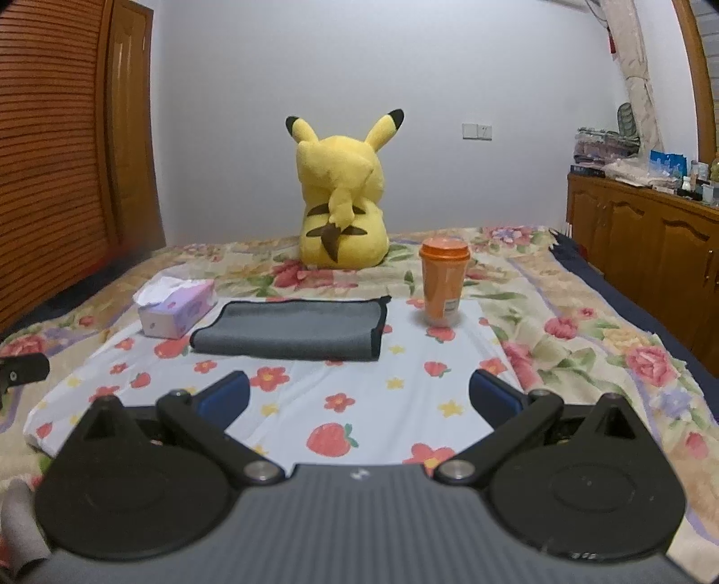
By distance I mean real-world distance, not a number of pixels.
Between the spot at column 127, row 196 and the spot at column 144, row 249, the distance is 87 centimetres.
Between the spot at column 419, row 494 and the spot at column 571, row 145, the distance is 216 centimetres.
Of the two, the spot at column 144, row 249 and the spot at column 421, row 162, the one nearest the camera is the spot at column 144, row 249.
